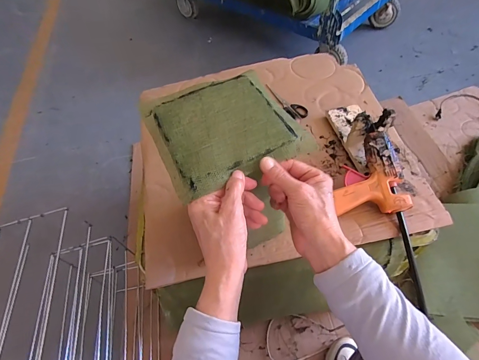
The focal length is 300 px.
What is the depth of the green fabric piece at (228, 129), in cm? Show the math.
Opposite edges: (171, 181), (310, 132)
Physical span: about 18.5 cm
Span in the image = sqrt((310 - 171)^2 + (181 - 132)^2) = 147 px
Depth = focal length * physical span / span in the image = 300 * 18.5 / 147 = 37.8 cm
